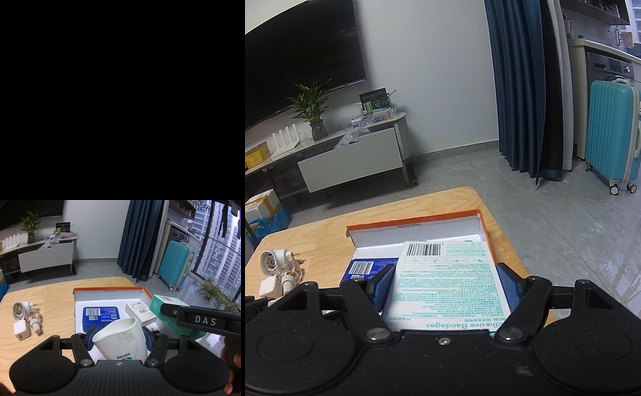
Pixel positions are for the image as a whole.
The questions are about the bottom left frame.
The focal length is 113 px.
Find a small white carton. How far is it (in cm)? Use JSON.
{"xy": [140, 312], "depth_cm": 29.5}
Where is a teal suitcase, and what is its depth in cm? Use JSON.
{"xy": [176, 265], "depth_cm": 115.5}
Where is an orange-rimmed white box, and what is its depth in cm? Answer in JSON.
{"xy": [108, 294], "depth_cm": 34.2}
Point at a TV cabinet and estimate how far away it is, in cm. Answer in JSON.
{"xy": [45, 257], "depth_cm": 84.7}
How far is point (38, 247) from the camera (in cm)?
82.0
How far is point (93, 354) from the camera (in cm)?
20.9
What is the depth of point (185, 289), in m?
1.492
